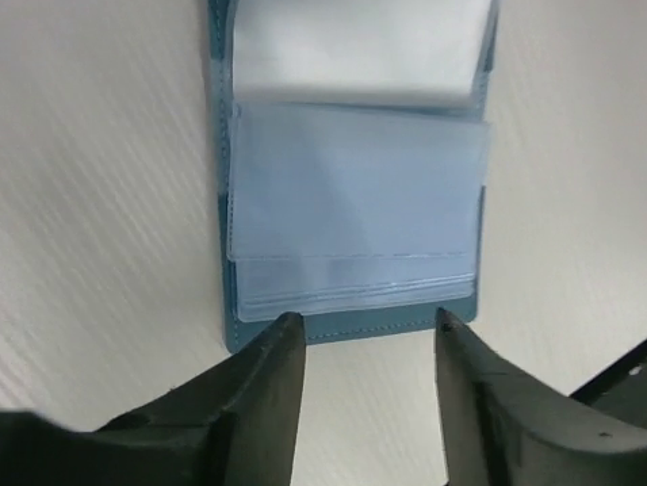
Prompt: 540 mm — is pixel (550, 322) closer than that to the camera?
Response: Yes

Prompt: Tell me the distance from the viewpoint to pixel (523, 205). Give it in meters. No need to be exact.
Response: 0.22 m

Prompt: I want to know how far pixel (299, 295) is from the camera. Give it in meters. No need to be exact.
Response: 0.19 m

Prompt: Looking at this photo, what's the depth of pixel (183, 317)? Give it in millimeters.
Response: 187 mm

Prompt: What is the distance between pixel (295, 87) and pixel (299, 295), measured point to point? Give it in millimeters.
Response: 72 mm

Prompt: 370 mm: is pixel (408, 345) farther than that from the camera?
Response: No

